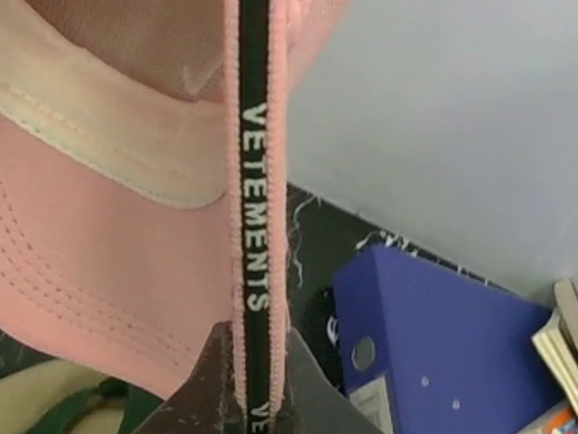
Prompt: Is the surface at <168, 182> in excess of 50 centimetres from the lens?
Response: nope

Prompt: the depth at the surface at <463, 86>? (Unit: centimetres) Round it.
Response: 55 centimetres

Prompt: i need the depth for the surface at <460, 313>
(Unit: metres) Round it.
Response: 0.60 metres

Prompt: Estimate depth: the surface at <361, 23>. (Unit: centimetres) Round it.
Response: 53 centimetres

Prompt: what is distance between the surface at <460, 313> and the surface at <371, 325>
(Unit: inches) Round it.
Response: 4 inches

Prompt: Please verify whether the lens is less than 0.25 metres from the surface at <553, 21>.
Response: nope

